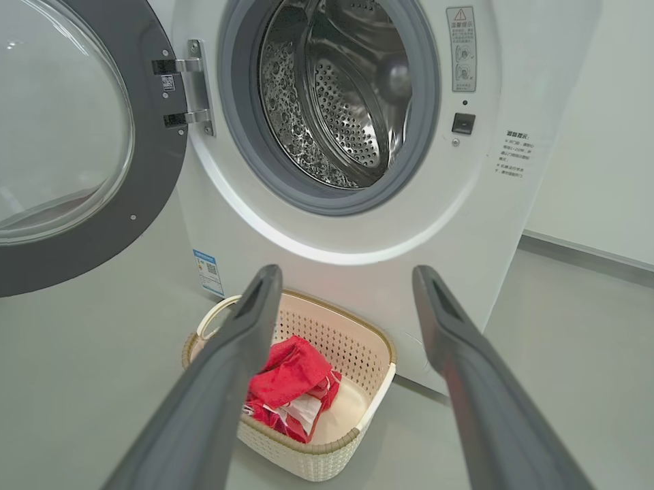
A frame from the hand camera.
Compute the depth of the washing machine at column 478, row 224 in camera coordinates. 393 mm
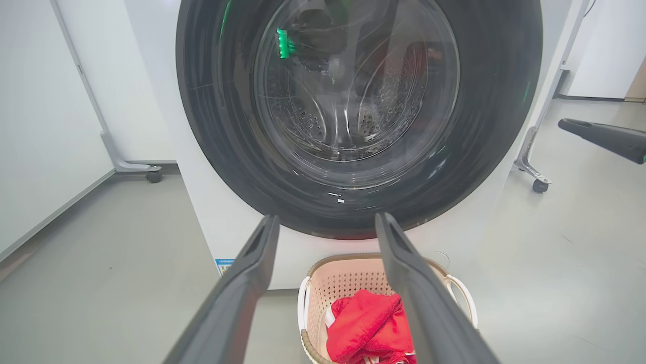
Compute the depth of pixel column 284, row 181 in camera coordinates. 398 mm
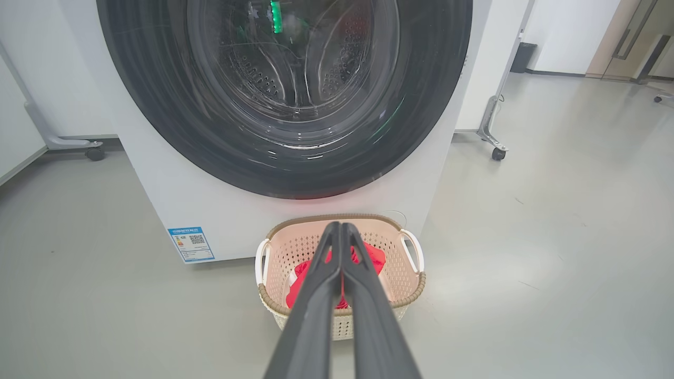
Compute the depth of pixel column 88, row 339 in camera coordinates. 375 mm
